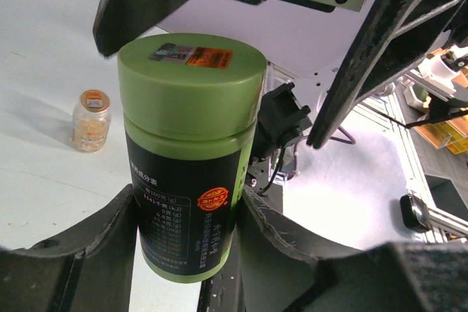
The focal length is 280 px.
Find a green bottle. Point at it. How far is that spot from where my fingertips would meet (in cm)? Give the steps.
Where the fingertips would meet: pixel (191, 191), depth: about 14.9 cm
Green bottle: pixel (189, 148), depth: about 8.8 cm
Forward = object depth - fingertip depth = 8.8 - 14.9 = -6.1 cm
Right of the fingertips: about 0.0 cm
Down from the fingertips: about -2.1 cm
Straight-line distance = sqrt(forward^2 + right^2 + down^2) = sqrt((-6.1)^2 + 0.0^2 + (-2.1)^2) = 6.5 cm
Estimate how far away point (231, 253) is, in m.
0.44
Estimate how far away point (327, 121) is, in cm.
8.0
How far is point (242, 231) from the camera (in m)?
0.13
